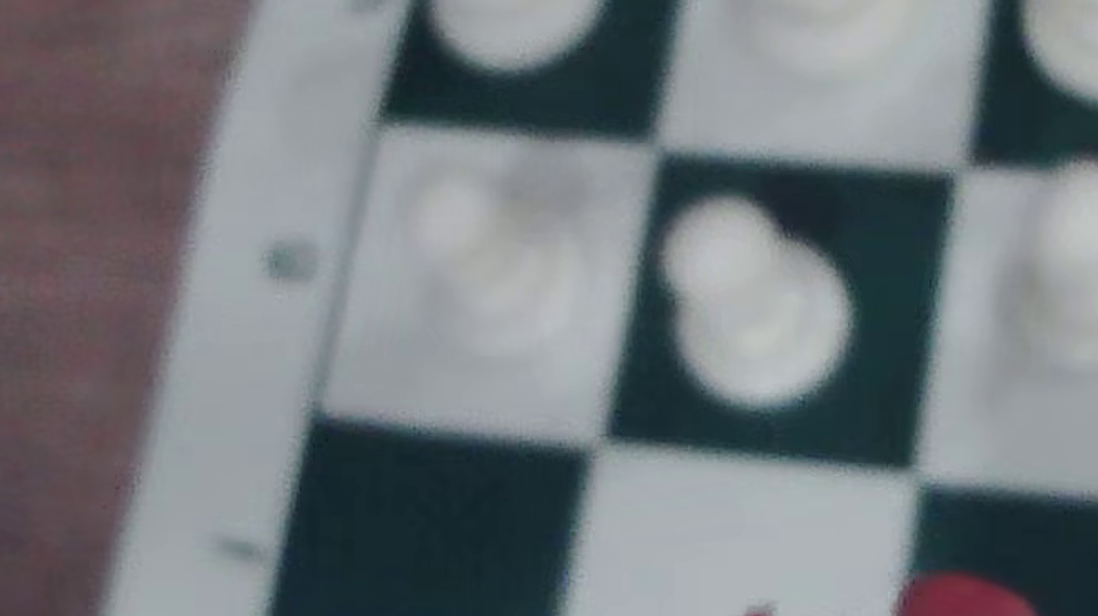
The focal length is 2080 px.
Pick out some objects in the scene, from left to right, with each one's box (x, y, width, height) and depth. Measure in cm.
white chess piece: [408, 170, 177, 186], 23.7 cm
white chess piece: [661, 196, 190, 214], 23.0 cm

